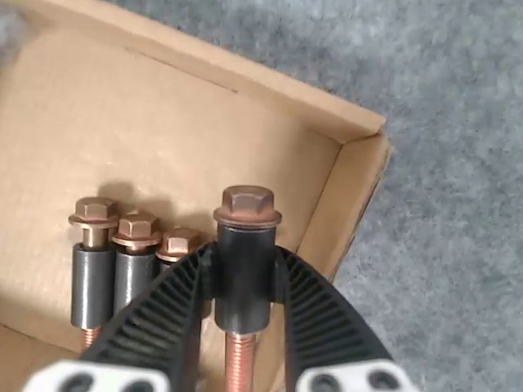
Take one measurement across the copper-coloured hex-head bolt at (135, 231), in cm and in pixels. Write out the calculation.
Physical size ≈ 1.7 cm
Edge pixels: (127, 214), (144, 249)
Size in pixels = √((144 - 127)² + (249 - 214)²) = 39 px
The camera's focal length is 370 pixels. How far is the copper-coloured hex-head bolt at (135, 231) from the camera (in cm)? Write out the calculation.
Depth = focal length × physical size / size in pixels = 370 × 1.7 / 39 = 16.1 cm
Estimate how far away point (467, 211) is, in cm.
16.9
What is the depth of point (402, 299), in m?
0.172
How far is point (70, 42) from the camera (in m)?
0.162
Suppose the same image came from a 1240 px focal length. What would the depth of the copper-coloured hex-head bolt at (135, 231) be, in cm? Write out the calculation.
Depth = focal length × physical size / size in pixels = 1240 × 1.7 / 39 = 54.1 cm
